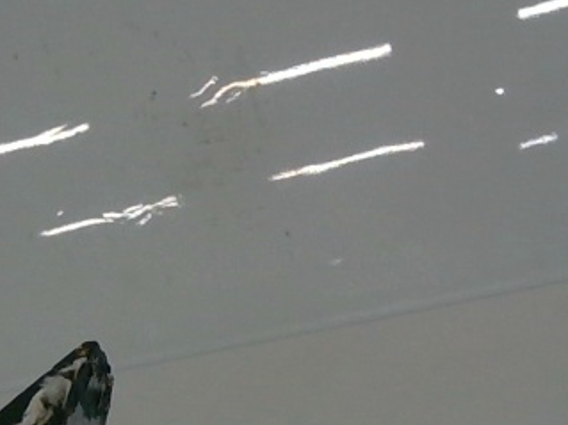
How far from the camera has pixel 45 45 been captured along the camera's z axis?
21.04 inches

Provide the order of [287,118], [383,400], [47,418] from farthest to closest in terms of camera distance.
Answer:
1. [287,118]
2. [383,400]
3. [47,418]

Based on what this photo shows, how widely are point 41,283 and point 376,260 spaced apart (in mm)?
258

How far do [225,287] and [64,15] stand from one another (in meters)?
0.228

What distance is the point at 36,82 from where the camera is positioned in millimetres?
540

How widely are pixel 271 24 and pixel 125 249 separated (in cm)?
19.9

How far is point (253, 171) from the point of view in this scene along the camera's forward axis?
20.23 inches

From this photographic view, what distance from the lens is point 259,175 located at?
1.685 ft

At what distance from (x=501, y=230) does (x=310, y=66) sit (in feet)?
0.565

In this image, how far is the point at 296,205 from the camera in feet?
1.675

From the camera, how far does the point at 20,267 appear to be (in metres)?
0.568

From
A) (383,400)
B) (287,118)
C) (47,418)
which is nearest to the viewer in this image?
(47,418)

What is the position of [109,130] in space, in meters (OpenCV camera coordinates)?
(-0.126, -0.060, 0.534)

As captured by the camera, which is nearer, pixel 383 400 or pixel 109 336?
pixel 383 400

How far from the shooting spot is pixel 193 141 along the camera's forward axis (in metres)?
0.521

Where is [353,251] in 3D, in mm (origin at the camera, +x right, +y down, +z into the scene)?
(49, 28, 506)

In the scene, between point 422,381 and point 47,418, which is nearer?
point 47,418

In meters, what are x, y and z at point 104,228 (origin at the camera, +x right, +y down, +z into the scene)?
(-0.133, 0.012, 0.547)

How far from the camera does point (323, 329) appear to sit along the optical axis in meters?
0.502

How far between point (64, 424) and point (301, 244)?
1.413 feet

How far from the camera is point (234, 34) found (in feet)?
1.644

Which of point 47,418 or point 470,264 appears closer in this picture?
point 47,418

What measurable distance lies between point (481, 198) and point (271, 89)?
6.43 inches
